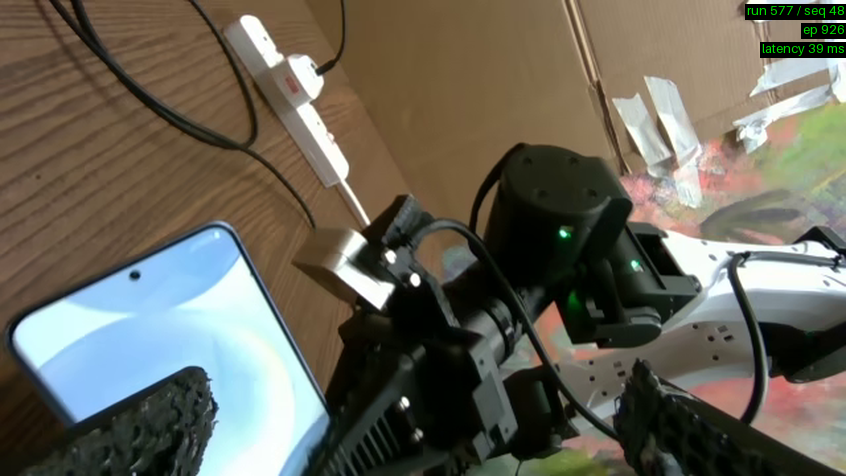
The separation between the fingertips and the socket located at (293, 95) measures 433mm.
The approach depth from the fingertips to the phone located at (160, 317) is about 46mm.
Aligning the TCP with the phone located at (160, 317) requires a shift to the left.
